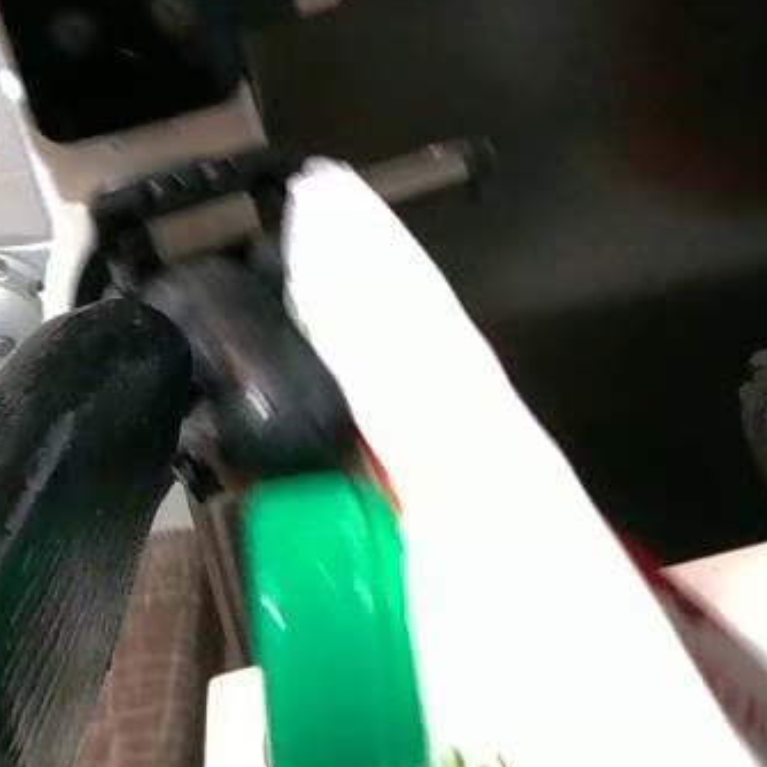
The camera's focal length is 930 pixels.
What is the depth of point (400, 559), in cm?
9.6
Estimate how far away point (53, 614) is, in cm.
6.8
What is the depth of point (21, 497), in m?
0.066
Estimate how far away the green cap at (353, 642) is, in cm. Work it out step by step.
Actual size ≈ 1.5 cm
Edge pixels: (256, 655), (409, 635)
Size in the image = √((409 - 256)² + (655 - 635)²) = 154 px
Depth = focal length × actual size / size in the image = 930 × 1.5 / 154 = 9.1 cm
